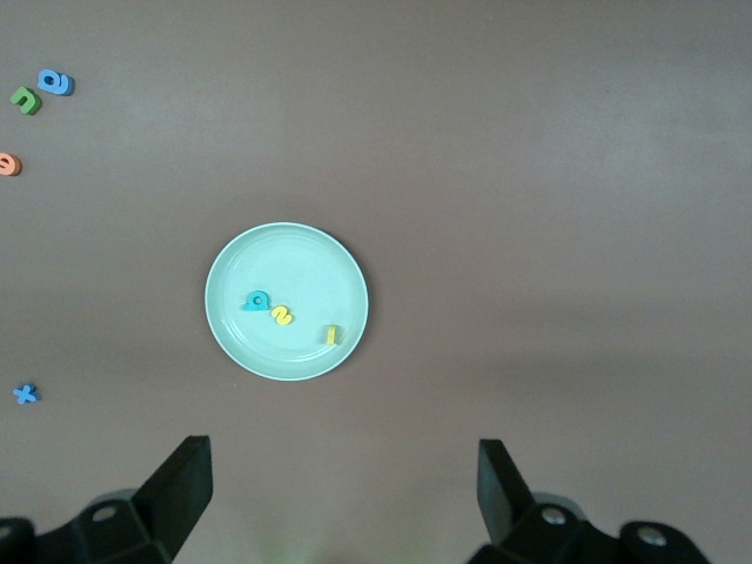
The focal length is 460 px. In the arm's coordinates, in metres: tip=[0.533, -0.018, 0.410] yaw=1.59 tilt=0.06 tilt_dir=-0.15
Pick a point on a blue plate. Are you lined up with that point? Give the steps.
Blue plate: at (294, 267)
Where the gripper would land: (370, 273)
Gap right in the image ≈ -0.094 m
Gap up in the image ≈ 0.011 m
Image right, in the arm's axes = (cos(yaw), sin(yaw)) = (cos(1.59), sin(1.59)) = (-0.019, 1.000)
Image up, in the arm's axes = (-sin(yaw), cos(yaw)) = (-1.000, -0.019)
Move = gap right × image right + gap up × image up = -0.094 × (-0.019, 1.000) + 0.011 × (-1.000, -0.019) = (-0.009, -0.094) m
Target = tip + move = (0.533, -0.018) + (-0.009, -0.094) = (0.524, -0.112) m
Distance to move = √((-0.009)² + (-0.094)²) = 0.094 m
Lined up (within 0.02 m)? 0.094 ≥ 0.02, so no
